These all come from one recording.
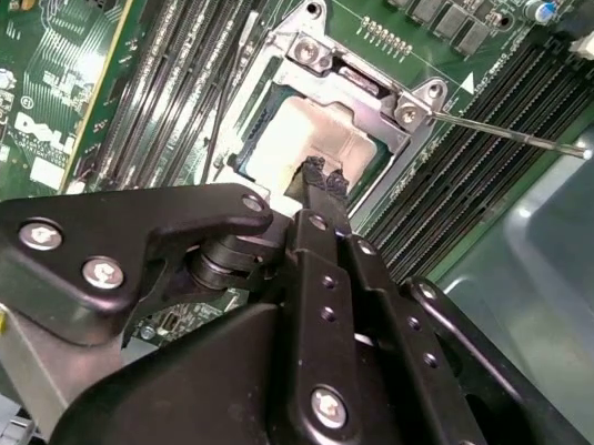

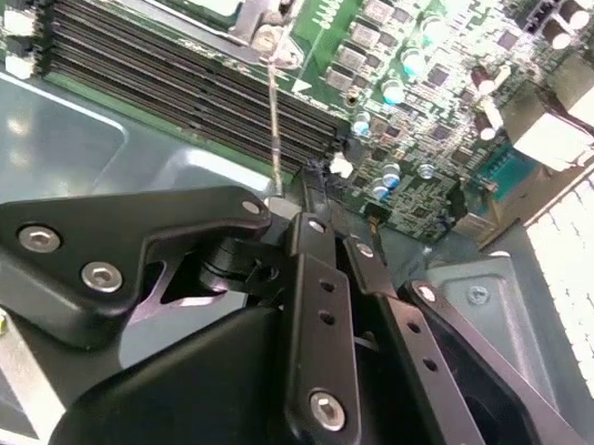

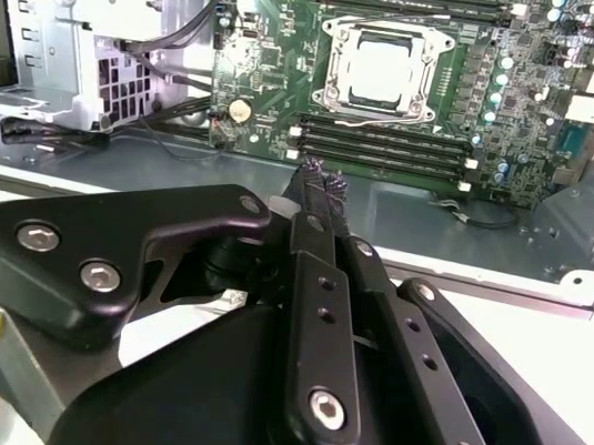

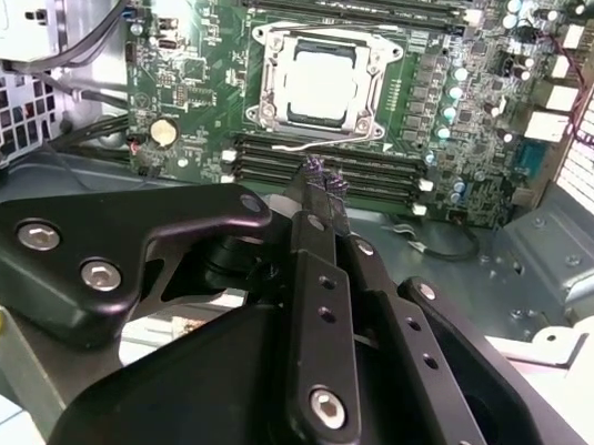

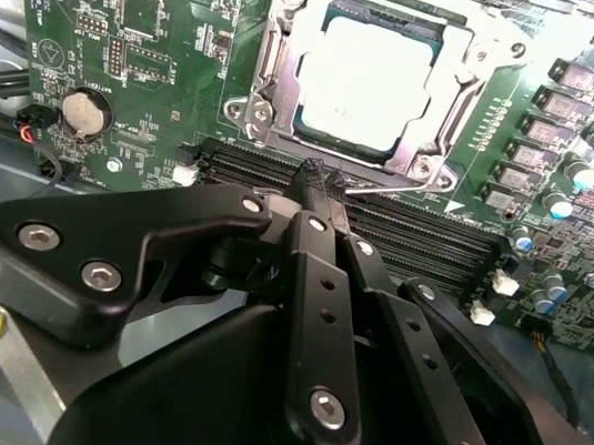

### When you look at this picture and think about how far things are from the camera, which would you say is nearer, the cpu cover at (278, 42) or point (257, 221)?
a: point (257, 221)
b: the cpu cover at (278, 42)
a

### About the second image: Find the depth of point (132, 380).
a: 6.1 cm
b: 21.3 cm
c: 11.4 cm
a

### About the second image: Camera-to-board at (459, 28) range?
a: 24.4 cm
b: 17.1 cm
b

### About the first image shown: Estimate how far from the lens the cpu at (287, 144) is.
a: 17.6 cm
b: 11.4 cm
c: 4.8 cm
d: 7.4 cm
a

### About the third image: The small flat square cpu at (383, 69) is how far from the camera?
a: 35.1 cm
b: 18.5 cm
a

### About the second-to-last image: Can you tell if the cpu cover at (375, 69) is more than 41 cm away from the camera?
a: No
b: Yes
a

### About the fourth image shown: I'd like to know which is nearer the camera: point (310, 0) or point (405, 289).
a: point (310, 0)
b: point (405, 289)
b

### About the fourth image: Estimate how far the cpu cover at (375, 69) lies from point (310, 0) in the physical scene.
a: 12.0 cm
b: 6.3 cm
b

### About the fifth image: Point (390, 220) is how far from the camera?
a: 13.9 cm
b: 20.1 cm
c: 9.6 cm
b

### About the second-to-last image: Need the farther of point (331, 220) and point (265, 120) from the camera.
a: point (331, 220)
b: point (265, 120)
b

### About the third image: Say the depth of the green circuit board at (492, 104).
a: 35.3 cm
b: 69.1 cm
a

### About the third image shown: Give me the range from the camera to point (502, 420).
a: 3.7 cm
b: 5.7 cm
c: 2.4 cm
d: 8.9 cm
d

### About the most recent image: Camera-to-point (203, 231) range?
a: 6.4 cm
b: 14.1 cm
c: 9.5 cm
c

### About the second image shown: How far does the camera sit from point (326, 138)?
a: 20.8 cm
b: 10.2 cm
a

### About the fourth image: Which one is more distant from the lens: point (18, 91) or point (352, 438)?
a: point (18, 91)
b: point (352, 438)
a

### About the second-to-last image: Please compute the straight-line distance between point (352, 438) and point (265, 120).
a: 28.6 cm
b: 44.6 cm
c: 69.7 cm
a

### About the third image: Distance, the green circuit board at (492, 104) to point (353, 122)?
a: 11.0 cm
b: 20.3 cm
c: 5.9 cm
a

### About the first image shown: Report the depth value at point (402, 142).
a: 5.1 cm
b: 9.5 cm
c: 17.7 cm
c

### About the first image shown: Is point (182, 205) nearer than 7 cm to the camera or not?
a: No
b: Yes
a

